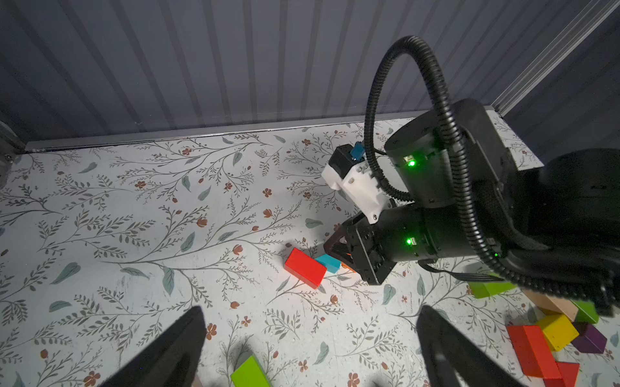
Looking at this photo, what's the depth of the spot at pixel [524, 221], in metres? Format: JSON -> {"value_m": 0.151}
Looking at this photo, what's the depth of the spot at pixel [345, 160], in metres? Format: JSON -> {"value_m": 0.254}
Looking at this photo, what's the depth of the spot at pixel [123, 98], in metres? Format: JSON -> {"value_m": 0.387}
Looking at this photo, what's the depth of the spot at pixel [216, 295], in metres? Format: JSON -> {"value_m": 0.308}
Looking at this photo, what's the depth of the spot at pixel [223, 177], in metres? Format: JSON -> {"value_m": 0.402}
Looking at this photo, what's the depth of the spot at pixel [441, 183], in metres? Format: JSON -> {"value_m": 0.161}
